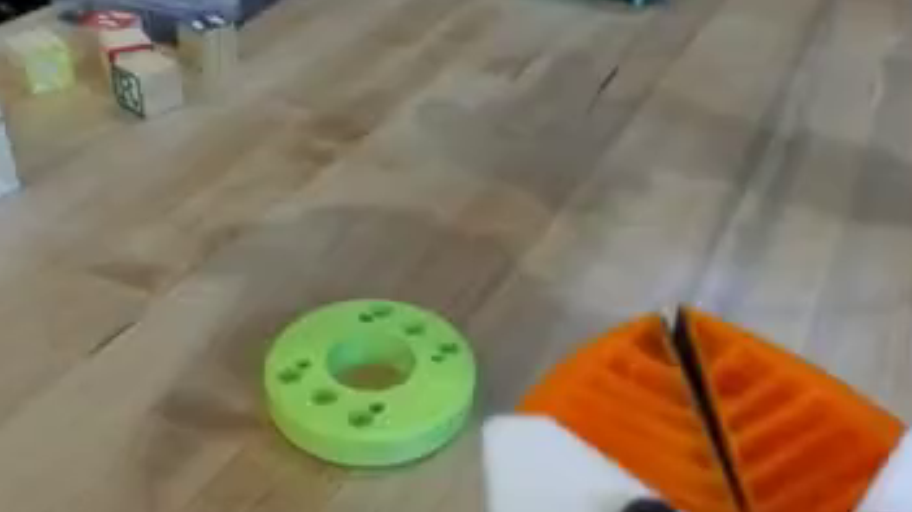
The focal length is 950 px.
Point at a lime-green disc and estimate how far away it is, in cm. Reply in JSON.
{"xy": [367, 372], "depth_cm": 41.2}
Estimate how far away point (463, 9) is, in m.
0.775
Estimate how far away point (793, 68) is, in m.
0.716
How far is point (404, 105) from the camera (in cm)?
63.1
